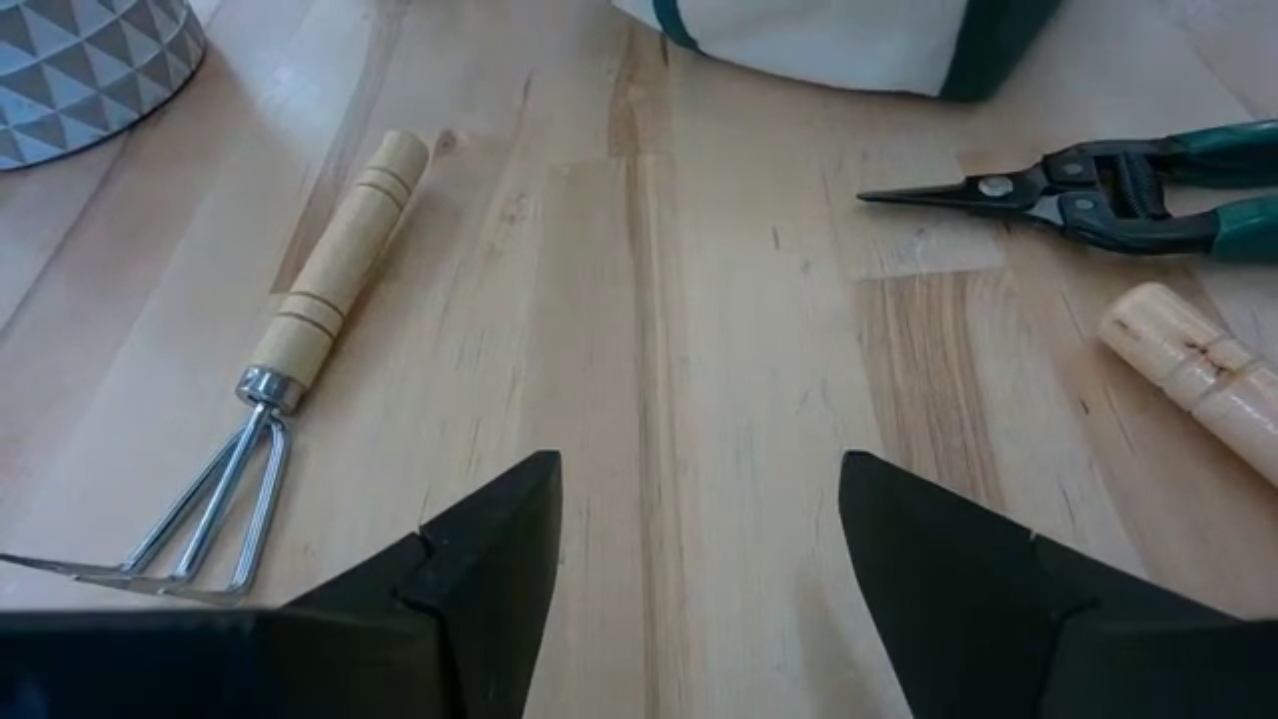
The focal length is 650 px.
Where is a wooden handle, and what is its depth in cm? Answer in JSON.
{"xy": [1209, 372], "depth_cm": 13.6}
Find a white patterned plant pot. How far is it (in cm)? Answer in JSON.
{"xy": [100, 56], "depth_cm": 25.6}
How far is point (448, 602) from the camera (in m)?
0.061
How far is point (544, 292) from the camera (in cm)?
19.1
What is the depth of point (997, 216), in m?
0.184
